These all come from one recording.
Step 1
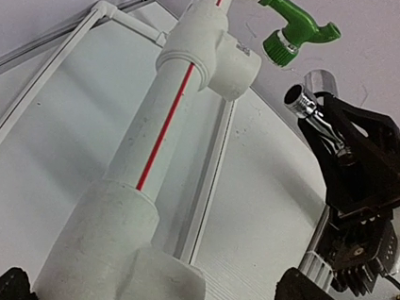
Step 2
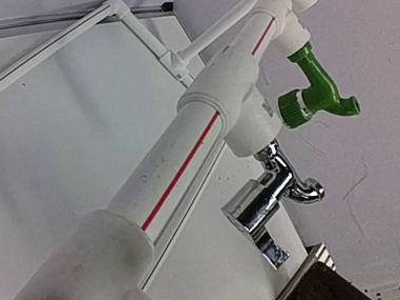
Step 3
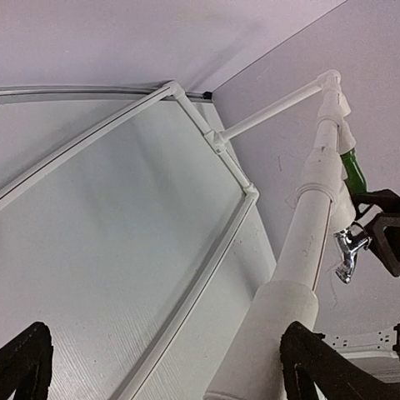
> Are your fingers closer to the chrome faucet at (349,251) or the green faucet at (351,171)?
The chrome faucet.
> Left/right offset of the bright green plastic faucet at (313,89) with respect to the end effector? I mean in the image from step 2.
Right: 159 mm.
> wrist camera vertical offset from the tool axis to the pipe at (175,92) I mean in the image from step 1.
Up: 33 mm.
